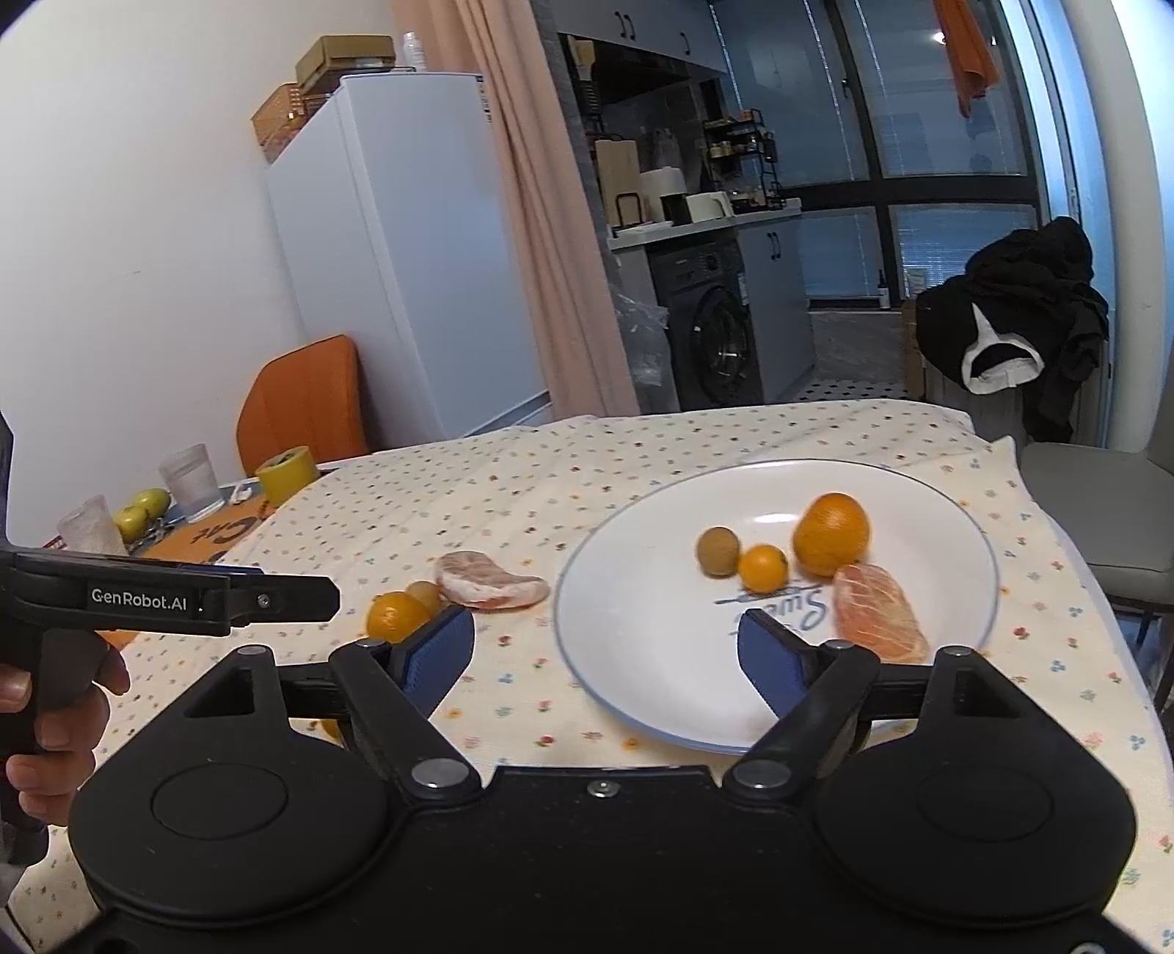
Q: If a grasp were aimed at the exact centre of this view, on which side of the small orange fruit at 764,571 would the gripper close, right or left?
A: left
Q: Which way should the gripper drift, left or right, to bump into the small orange fruit at 764,571?
A: right
